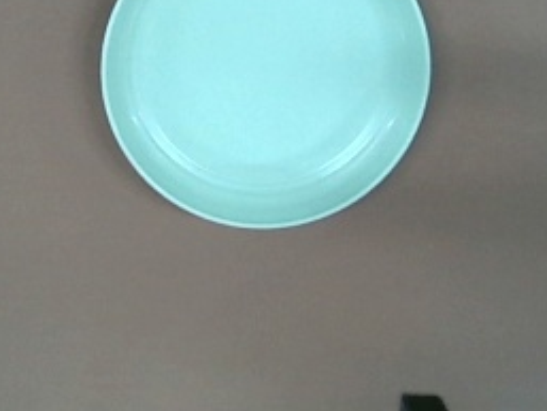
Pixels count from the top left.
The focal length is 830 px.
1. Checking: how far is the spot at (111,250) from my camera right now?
560 mm
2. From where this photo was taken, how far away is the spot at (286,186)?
540 mm
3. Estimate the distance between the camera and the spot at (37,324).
580 mm
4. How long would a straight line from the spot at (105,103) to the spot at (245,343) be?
209 mm
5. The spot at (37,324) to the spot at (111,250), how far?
80 mm
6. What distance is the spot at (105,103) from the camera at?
488 mm
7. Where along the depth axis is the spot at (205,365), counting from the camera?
602 mm
